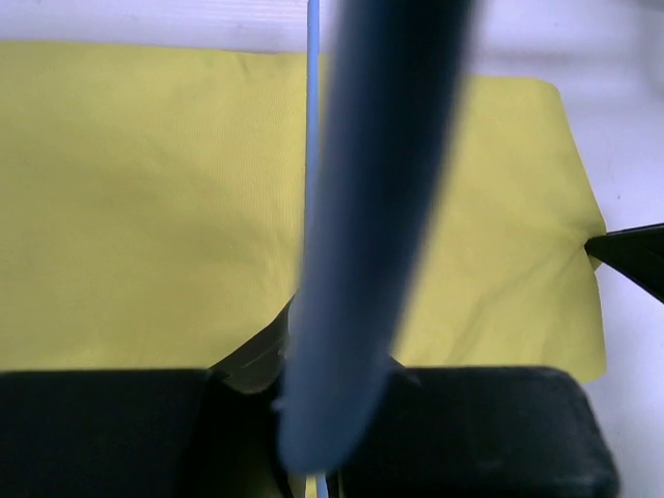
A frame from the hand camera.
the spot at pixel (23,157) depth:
23.4 centimeters.
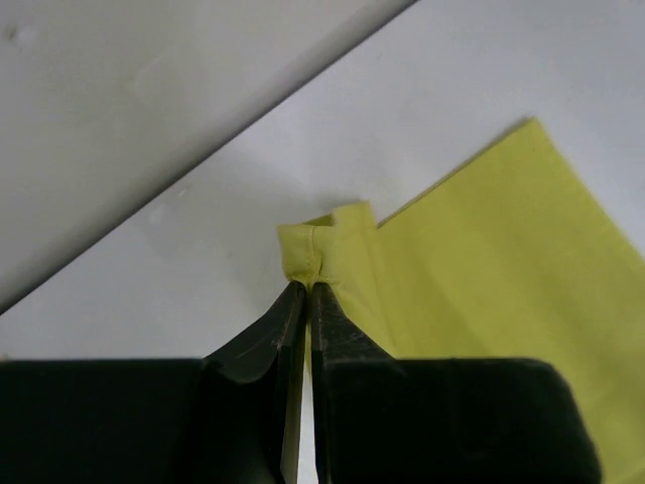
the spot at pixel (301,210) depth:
30.7 centimeters.
